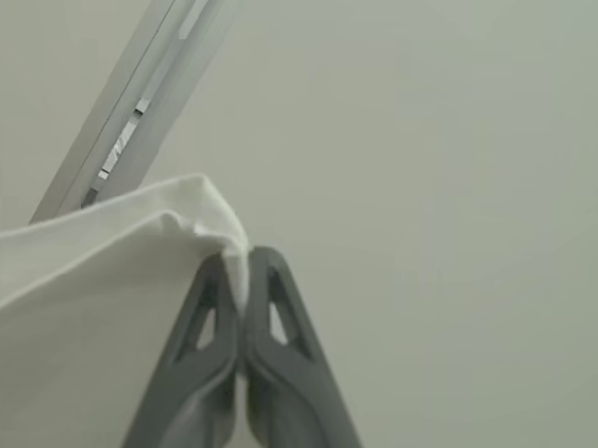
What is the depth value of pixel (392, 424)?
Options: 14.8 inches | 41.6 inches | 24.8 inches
24.8 inches

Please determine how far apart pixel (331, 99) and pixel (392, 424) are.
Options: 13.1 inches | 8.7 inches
13.1 inches

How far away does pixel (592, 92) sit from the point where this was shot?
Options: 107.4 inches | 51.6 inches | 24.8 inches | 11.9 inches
24.8 inches

